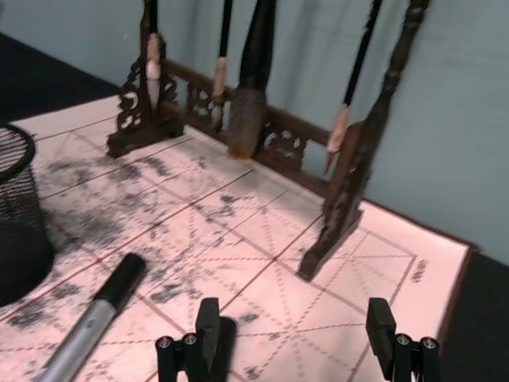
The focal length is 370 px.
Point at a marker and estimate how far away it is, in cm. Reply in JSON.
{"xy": [82, 333], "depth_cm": 21.6}
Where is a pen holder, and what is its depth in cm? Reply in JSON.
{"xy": [4, 221], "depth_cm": 21.3}
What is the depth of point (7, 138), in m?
0.24
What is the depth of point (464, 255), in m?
0.36
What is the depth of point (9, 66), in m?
0.54
